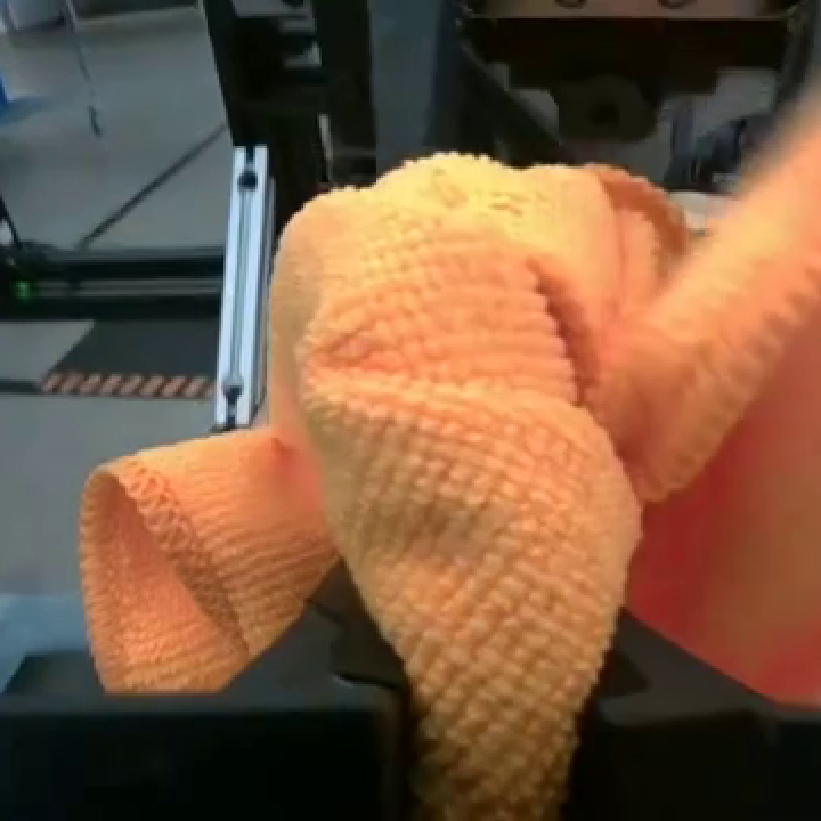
**How far in front of the tool tip does the cloth seen at (799, 391) sit along the approach axis, ignoring sideways offset?**
1.3 cm from the fingertips.

**The cloth seen at (799, 391), left or right of the fingertips, and how much?**
5.5 cm to the right or so.

**camera view, up or down, to get the fingers pointed at the cloth seen at (799, 391)**
The answer is up.

